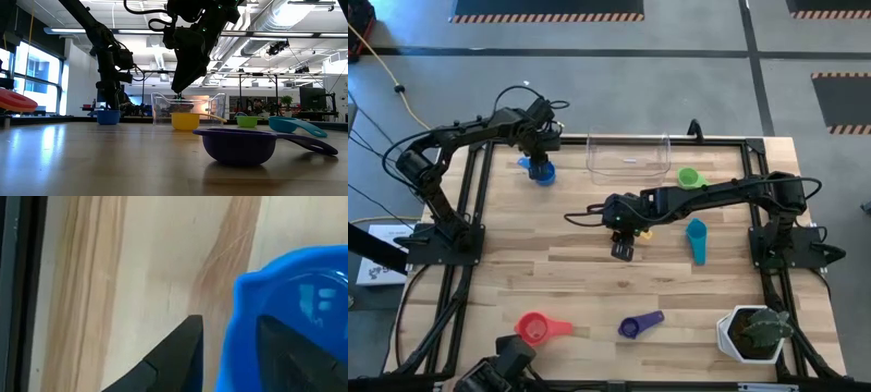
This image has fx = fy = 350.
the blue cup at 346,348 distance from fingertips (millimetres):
68
